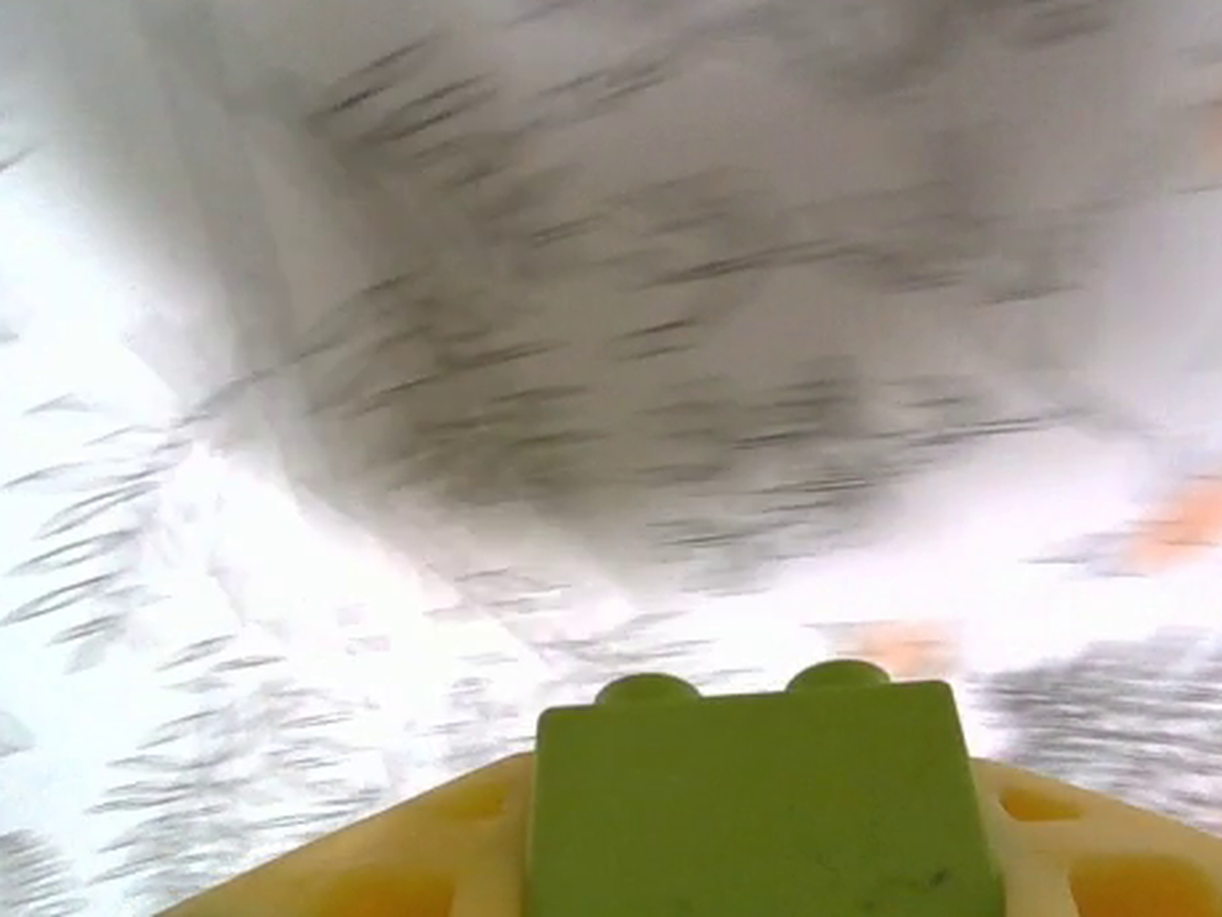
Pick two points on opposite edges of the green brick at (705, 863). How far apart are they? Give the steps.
Real size: about 3.2 cm
Edge pixels: (529, 863), (994, 863)
Size in the image = 994 - 529 = 465 px
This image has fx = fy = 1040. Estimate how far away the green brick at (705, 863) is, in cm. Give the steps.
Distance from the camera = focal length * real size / size in the image = 1040 * 3.2 / 465 = 7.2 cm
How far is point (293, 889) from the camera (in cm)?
6.9
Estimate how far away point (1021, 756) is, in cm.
16.1
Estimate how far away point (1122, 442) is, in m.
0.124
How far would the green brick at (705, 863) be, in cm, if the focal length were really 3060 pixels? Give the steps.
Distance from the camera = focal length * real size / size in the image = 3060 * 3.2 / 465 = 21.1 cm
